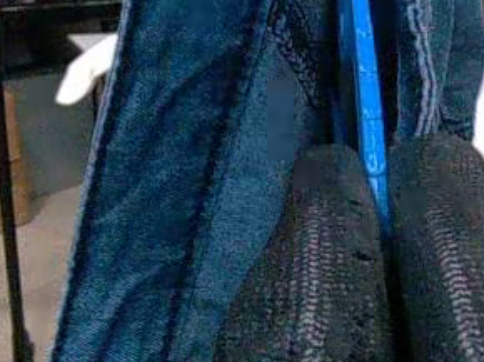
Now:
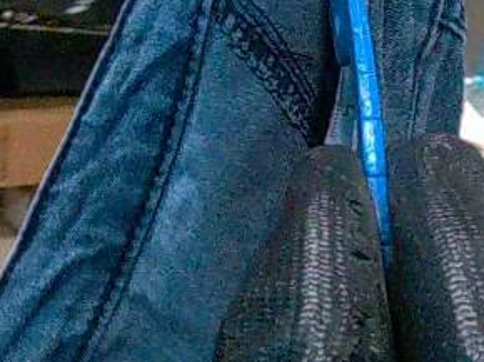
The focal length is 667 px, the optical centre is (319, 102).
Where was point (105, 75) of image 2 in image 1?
moved
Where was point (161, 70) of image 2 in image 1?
moved
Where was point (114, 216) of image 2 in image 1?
moved
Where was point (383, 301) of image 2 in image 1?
on the gripper
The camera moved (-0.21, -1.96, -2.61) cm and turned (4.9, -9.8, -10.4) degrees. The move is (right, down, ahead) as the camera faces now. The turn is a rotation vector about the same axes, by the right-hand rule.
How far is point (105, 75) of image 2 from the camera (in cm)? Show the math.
Match in image 1: it moved, so can't triangulate
Depth by eye ≈ 16.3 cm
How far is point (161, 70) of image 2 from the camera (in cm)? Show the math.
Match in image 1: it moved, so can't triangulate
Depth by eye ≈ 15.5 cm
